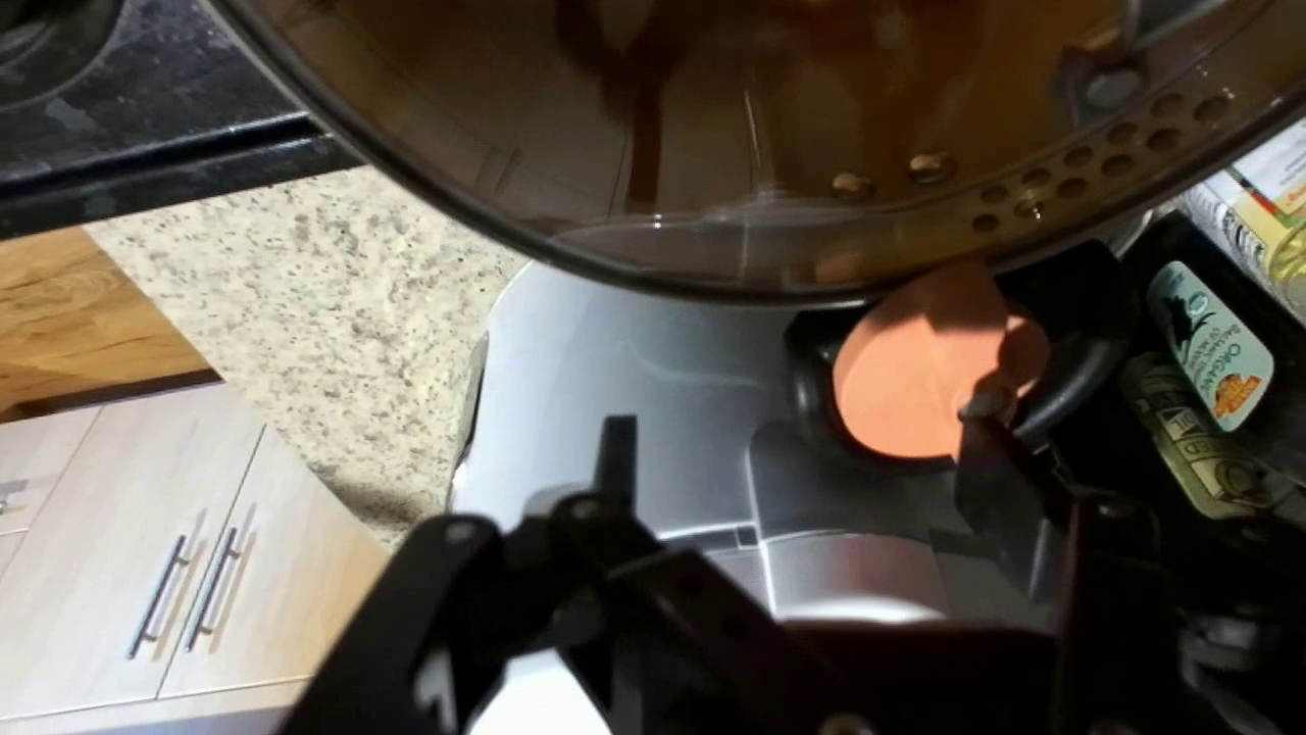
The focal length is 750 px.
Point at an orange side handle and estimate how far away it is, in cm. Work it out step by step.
Location: (903, 392)
Edge pixels: (859, 443), (1006, 301)
Apparent size = √((1006 - 859)² + (443 - 301)²) = 204 px
Physical size ≈ 5.0 cm
Distance from the camera = focal length × physical size / apparent size = 750 × 5.0 / 204 = 18.4 cm
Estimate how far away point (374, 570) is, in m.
1.168
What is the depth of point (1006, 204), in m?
0.164
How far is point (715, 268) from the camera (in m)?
0.158
